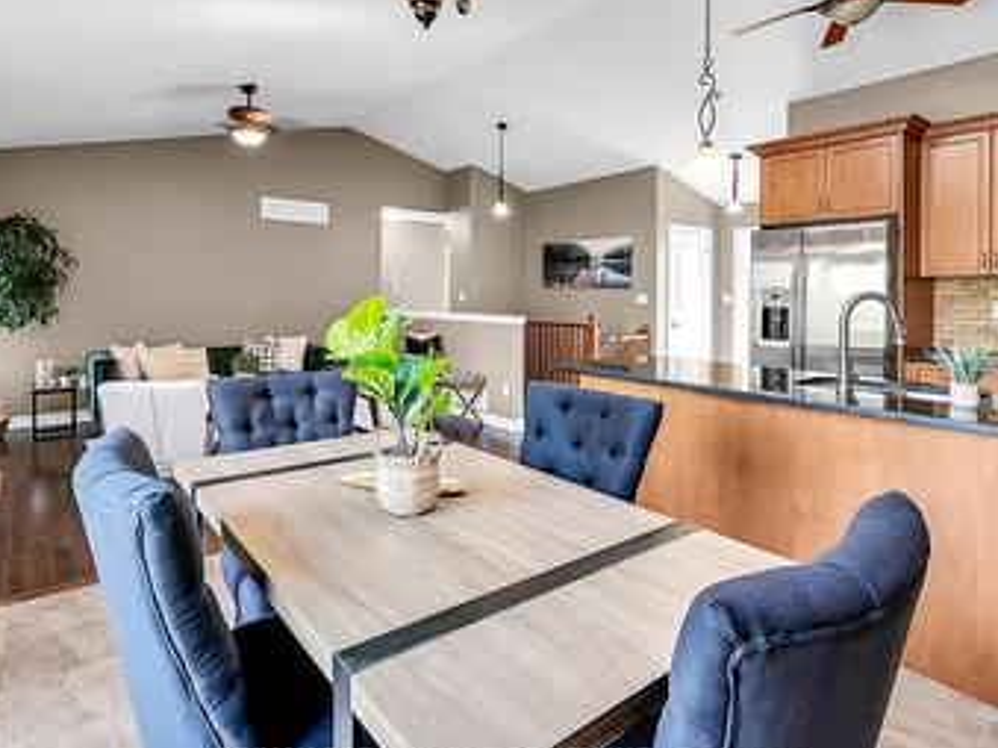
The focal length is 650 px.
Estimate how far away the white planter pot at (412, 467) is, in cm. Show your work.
Edge pixels: (408, 429), (408, 517)
True size ≈ 21.4 cm
Size in pixels = 517 - 429 = 88 px
Distance = focal length * true size / size in pixels = 650 * 21.4 / 88 = 158.1 cm
